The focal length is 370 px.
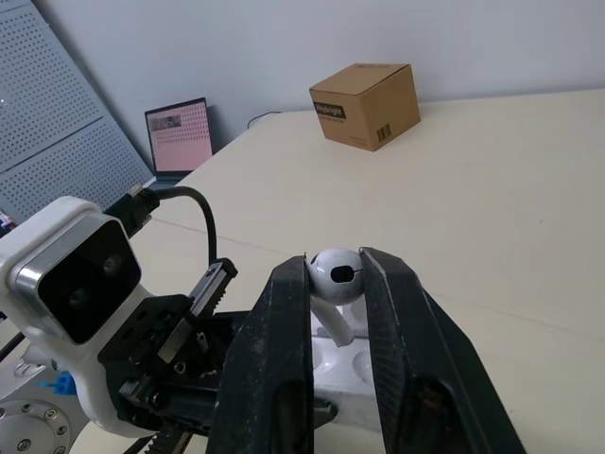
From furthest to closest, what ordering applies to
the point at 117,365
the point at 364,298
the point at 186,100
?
the point at 186,100 > the point at 117,365 > the point at 364,298

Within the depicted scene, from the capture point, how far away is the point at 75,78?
47.43 inches

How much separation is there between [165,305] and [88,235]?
0.04 metres

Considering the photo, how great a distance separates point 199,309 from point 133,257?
0.04m

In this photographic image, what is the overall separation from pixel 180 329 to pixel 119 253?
40 millimetres

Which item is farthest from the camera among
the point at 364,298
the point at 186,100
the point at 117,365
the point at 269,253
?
the point at 186,100

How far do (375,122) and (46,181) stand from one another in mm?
1160

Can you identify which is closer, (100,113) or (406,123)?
(406,123)

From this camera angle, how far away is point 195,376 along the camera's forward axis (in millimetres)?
153

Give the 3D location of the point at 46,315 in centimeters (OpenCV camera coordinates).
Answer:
(-9.1, 3.1, 13.0)

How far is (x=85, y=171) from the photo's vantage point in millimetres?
1272

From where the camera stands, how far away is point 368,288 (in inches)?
3.43

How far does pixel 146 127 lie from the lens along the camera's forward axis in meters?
1.26

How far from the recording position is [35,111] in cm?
114.7

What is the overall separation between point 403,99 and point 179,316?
1.578ft

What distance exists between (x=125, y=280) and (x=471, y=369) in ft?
0.46

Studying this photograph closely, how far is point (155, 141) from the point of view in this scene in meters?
1.17

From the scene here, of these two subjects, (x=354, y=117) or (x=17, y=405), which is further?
(x=354, y=117)

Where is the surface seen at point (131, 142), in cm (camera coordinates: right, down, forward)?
(-65.2, -32.6, 139.6)

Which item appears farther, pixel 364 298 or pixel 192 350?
pixel 192 350

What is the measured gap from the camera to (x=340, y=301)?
0.10 m

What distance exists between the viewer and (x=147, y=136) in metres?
1.31

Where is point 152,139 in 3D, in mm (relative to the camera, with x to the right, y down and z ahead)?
(-482, -283, 1176)
